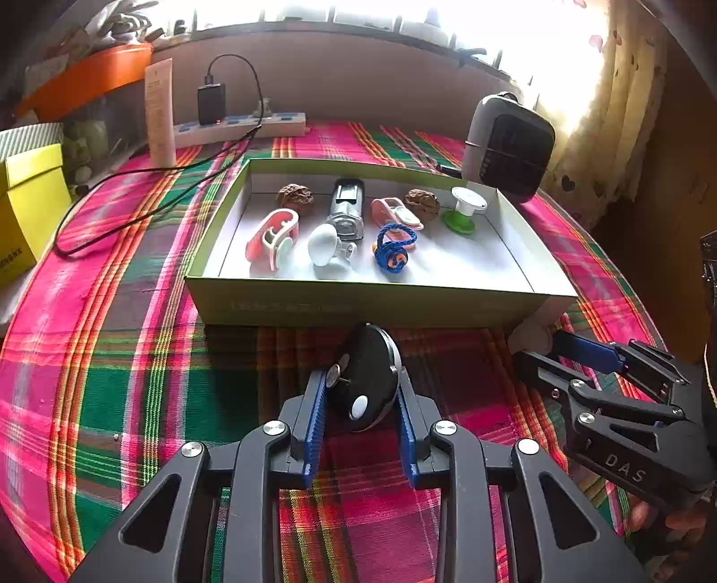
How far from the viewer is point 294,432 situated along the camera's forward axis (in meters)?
0.08

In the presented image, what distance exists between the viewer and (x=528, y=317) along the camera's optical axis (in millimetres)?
159

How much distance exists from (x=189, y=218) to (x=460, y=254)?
0.23 m

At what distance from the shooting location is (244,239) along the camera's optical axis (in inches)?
7.10

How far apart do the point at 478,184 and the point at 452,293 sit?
0.17 metres

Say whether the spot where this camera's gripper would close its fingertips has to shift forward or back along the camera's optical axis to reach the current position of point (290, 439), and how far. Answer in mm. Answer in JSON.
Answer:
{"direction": "back", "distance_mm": 55}

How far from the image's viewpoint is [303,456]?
70 millimetres

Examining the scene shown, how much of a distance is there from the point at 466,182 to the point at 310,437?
251 millimetres

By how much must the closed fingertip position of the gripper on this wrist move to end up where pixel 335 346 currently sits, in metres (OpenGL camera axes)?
(-0.011, 0.013, -0.010)

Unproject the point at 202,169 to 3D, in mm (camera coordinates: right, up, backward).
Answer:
(-180, 156, -254)

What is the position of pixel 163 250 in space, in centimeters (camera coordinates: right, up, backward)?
(-14.6, 4.1, -16.7)

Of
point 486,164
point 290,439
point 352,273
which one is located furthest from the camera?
point 486,164

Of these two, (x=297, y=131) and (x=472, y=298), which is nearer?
(x=472, y=298)

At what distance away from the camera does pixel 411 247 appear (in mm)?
198

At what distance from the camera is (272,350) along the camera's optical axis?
133 millimetres

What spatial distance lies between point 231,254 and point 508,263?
0.22m

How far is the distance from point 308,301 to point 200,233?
0.12 m

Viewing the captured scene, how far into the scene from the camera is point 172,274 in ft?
0.51

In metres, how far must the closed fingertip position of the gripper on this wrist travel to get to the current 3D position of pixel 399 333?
0.04

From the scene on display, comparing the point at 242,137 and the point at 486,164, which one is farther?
the point at 242,137

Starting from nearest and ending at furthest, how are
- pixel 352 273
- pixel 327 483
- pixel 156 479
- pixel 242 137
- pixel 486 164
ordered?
pixel 156 479, pixel 327 483, pixel 352 273, pixel 486 164, pixel 242 137

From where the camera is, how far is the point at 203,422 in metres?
0.10

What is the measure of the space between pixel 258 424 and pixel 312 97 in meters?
0.57

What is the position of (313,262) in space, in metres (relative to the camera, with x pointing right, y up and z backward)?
(-0.029, 0.028, -0.176)

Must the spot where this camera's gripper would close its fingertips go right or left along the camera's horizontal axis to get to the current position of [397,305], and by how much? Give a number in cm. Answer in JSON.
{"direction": "right", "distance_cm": 2.0}

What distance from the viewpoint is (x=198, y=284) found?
0.11m

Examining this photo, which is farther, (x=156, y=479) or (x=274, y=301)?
(x=274, y=301)
